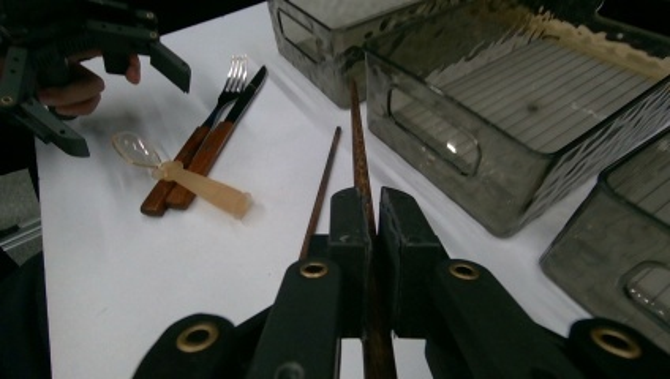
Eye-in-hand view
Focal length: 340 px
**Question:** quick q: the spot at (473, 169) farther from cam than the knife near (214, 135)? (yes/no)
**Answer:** No

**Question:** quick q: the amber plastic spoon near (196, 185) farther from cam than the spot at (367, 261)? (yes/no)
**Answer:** Yes

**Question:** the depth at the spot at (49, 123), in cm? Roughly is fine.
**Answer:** 22 centimetres, roughly.

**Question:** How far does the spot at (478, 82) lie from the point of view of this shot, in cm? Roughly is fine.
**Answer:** Its depth is about 33 centimetres.

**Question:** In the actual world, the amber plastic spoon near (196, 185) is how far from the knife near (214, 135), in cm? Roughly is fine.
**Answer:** Approximately 7 centimetres.

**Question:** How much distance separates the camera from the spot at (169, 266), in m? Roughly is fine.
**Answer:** Approximately 0.23 metres.

